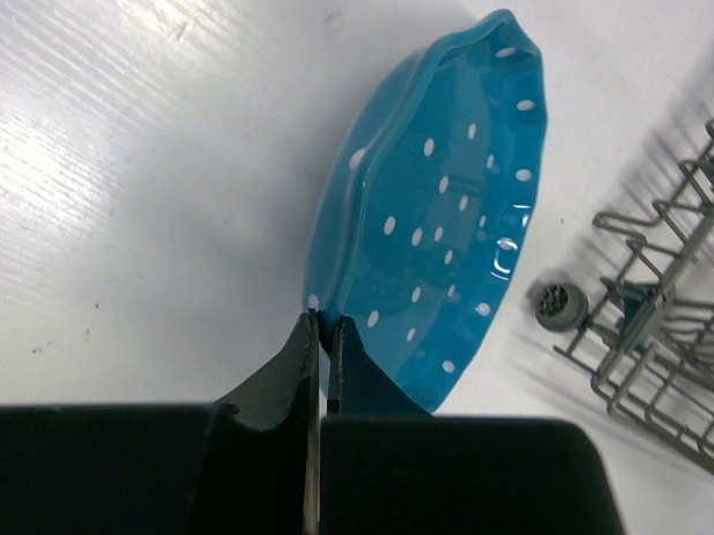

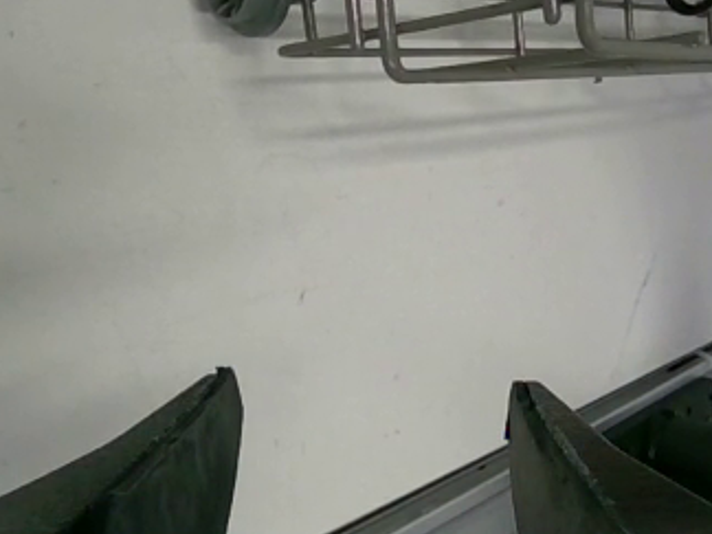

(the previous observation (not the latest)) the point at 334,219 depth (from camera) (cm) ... 14.5
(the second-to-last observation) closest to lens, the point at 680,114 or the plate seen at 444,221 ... plate seen at 444,221
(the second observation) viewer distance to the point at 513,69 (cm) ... 29.5
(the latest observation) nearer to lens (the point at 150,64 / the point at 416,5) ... point at 150,64
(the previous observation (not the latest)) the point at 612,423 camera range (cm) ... 43.5
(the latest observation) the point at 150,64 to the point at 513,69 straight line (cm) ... 12.8
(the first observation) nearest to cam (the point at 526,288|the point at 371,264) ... point at 371,264
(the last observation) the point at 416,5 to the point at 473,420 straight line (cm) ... 21.6
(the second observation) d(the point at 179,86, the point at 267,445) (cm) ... 14.8
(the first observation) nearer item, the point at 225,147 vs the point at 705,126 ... point at 225,147
